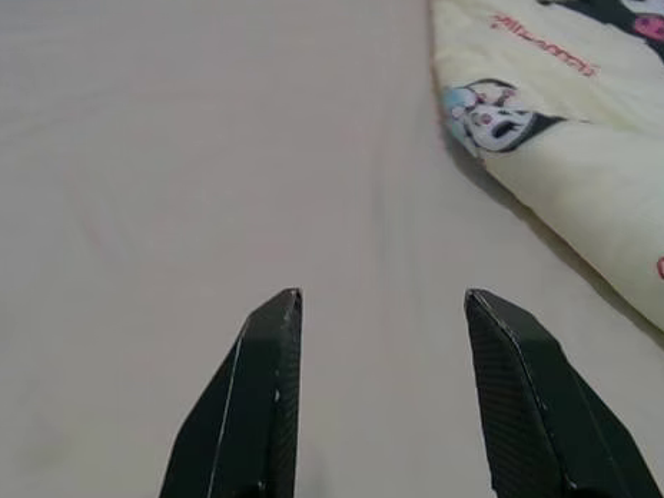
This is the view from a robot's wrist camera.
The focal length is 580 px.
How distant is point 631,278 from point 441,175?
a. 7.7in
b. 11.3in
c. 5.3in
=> a. 7.7in
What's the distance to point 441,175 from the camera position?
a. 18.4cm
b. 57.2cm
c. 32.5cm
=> b. 57.2cm
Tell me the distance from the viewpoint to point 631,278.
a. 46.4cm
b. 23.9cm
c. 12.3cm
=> a. 46.4cm
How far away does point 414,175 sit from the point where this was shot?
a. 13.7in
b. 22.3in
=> b. 22.3in
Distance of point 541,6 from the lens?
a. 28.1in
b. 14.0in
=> a. 28.1in
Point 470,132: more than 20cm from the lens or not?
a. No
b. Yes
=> b. Yes
